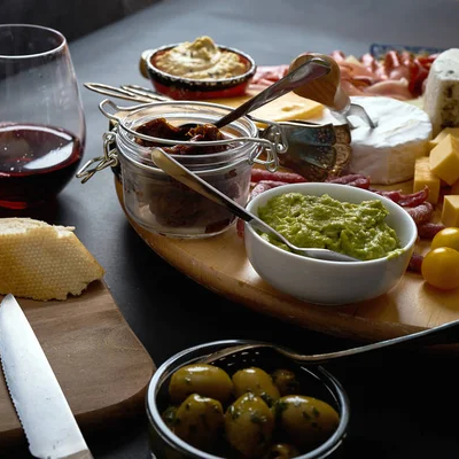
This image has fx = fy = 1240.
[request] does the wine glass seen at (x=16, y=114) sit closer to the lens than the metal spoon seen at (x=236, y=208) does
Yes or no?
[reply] no
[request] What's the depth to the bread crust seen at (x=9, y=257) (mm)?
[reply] 710 millimeters
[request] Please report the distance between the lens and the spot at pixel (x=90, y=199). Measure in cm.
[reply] 85.9 centimeters
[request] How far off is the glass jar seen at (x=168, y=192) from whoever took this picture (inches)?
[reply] 29.0 inches
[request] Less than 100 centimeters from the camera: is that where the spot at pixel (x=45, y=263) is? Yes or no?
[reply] yes
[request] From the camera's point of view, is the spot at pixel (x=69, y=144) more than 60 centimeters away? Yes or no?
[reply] yes
